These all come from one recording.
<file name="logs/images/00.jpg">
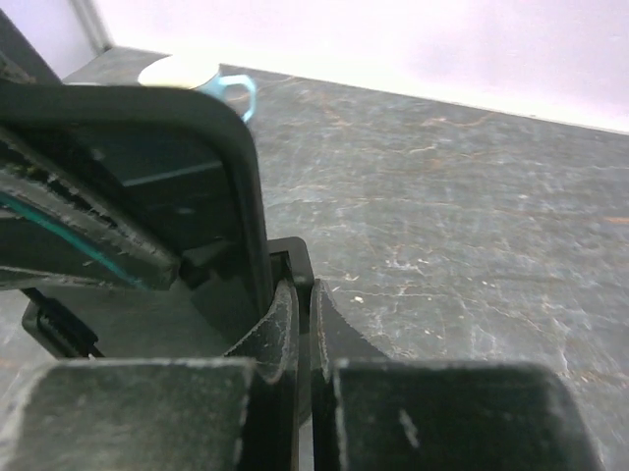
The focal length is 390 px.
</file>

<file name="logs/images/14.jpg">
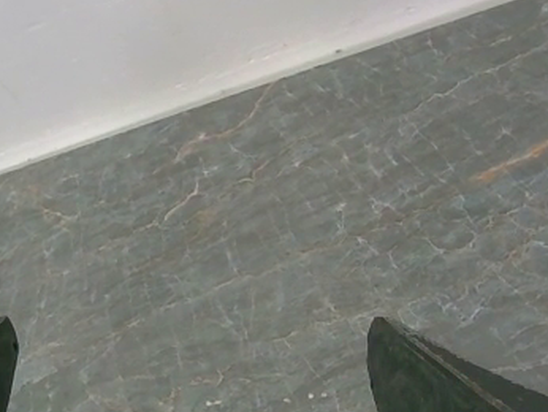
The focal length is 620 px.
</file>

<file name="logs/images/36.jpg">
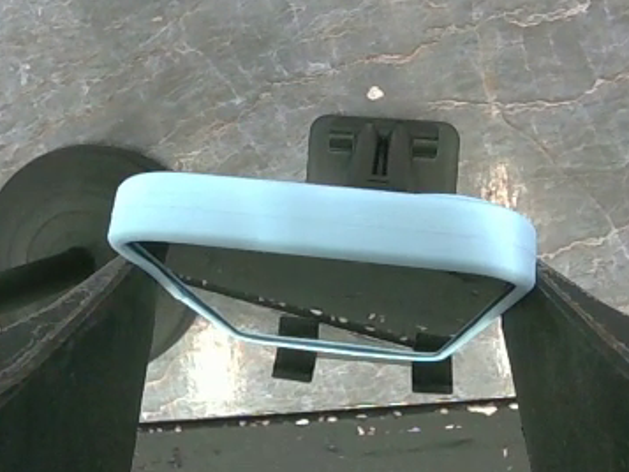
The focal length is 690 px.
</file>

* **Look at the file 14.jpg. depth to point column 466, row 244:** 359 millimeters
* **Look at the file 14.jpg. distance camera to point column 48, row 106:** 595 millimeters
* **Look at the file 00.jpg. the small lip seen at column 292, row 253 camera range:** 143 millimeters
